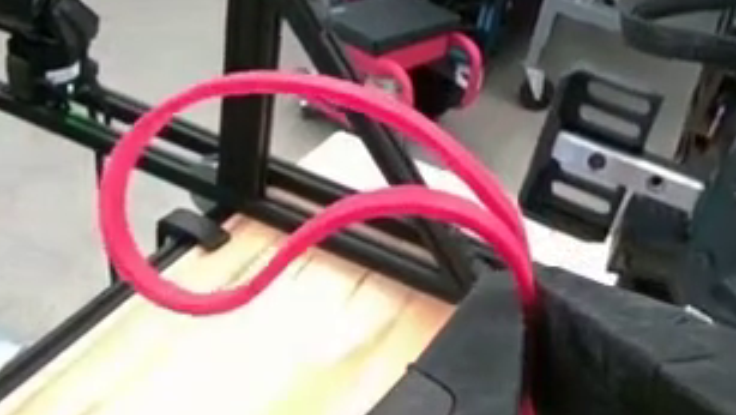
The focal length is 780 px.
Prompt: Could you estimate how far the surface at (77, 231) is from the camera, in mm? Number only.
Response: 1770

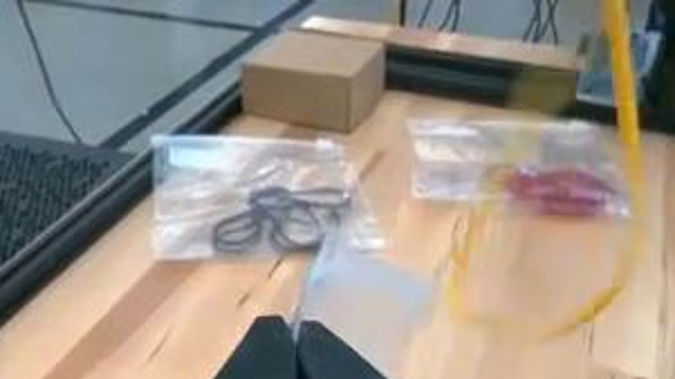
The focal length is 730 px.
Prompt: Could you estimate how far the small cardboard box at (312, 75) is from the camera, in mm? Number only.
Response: 652

